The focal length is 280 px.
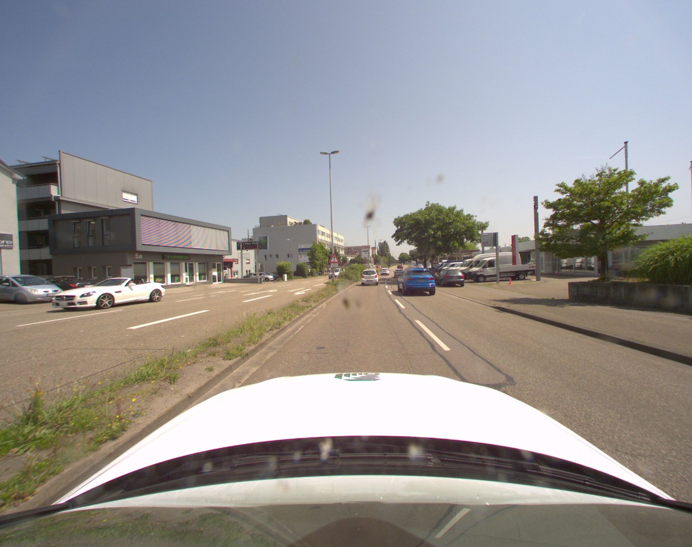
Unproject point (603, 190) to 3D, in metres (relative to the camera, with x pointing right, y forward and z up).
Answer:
(10.05, 10.42, 3.20)

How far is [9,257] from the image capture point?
1780 cm

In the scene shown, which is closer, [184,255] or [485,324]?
[485,324]

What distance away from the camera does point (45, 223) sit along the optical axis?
26.9 m

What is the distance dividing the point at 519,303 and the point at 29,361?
45.1 ft

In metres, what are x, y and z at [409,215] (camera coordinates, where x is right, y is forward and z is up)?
(7.93, 33.90, 7.07)

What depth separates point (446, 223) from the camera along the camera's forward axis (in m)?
25.6

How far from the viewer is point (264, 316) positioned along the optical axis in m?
7.73

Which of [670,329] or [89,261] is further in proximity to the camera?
[89,261]

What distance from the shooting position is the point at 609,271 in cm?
1107

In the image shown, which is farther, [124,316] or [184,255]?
[184,255]

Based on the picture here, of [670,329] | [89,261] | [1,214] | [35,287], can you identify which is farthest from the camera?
[89,261]

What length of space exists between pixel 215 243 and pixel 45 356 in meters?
31.9

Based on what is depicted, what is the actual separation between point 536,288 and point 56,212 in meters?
42.0

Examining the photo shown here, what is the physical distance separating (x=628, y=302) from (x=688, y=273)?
1.76 meters

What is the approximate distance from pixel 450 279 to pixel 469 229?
7.25 meters

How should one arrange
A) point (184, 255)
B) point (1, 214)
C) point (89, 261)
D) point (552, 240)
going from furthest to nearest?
point (184, 255)
point (89, 261)
point (1, 214)
point (552, 240)

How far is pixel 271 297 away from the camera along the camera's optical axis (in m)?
15.0

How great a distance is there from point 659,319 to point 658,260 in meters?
3.35

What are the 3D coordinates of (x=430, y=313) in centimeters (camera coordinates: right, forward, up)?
(289, 934, -134)

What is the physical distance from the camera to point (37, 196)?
27124 millimetres

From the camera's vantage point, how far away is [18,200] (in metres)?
18.3

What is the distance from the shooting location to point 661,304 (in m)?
8.37
